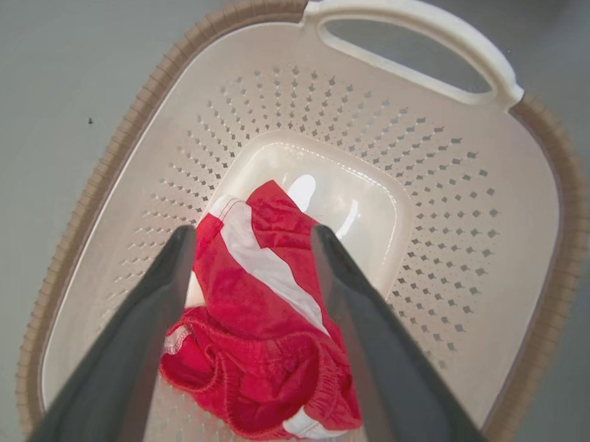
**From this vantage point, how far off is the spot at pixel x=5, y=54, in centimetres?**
29.6 centimetres

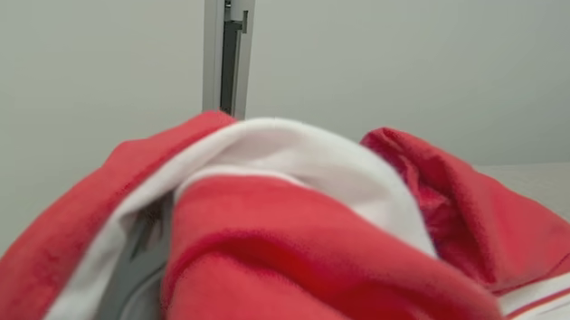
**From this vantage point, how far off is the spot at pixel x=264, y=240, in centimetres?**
6.8 centimetres

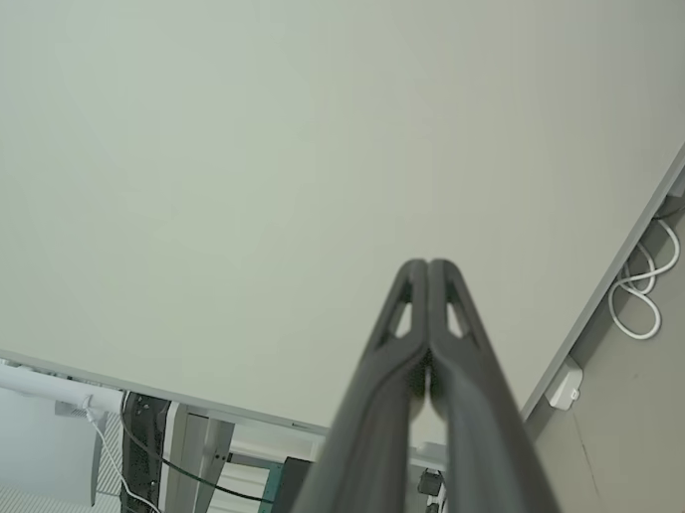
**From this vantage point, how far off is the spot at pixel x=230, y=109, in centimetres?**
72.4 centimetres

